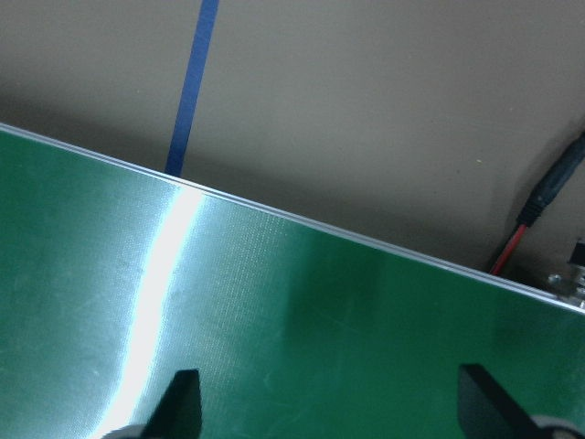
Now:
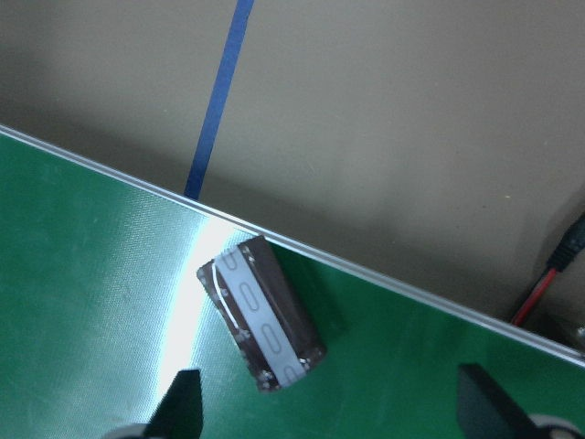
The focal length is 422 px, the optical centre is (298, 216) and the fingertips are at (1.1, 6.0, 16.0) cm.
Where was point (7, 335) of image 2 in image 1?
[5, 321]
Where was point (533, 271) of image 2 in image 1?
[505, 228]
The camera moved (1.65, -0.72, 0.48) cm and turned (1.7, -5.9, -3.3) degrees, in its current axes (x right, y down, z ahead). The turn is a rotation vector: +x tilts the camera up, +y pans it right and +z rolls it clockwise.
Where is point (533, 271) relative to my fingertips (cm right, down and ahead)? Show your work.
In image 1: (505, 228)
Lens distortion: small
Without the rotation = (505, 228) rotated by (-1.7, 5.9, 3.3) degrees = (561, 256)
Shift in x = 561 - 533 = 28 px
Pixels from centre = 561 - 298 = 263 px
Depth = (focal length · move right - pixels from centre · move ahead) / shift = (422 · 1.65 - 263 · 0.48) / 28 = (696.3 - 126.24) / 28 = 570.06 / 28 = 20.4 cm
Right of the camera = (x - centre x) · depth / focal length = (533 - 298) · 20.4 / 422 = 11.4 cm
Down from the camera = (y - centre y) · depth / focal length = (271 - 216) · 20.4 / 422 = 2.7 cm
Offset = (right, down, depth) - fingertips = (11.4, 2.7, 20.4) - (1.1, 6.0, 16.0) = (10.3, -3.3, 4.4) cm
Between the fingers? no
